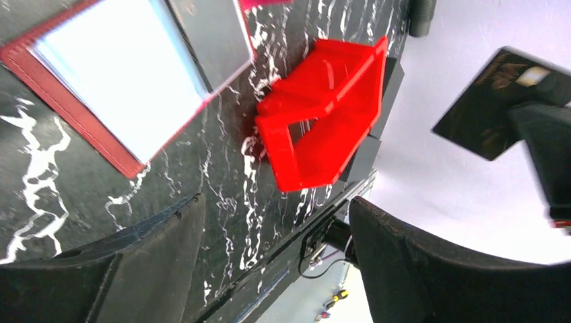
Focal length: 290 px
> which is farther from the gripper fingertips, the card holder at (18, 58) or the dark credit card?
the dark credit card
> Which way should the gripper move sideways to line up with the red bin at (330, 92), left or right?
right
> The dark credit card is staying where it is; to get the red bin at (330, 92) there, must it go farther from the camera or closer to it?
closer
